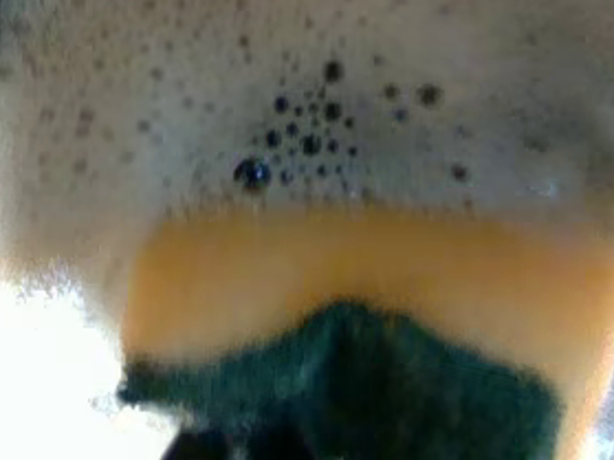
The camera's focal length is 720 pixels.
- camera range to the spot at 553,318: 0.10 meters
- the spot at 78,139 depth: 0.08 meters
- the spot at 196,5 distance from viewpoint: 0.08 meters
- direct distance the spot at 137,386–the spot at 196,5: 0.05 meters
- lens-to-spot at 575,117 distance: 0.09 meters
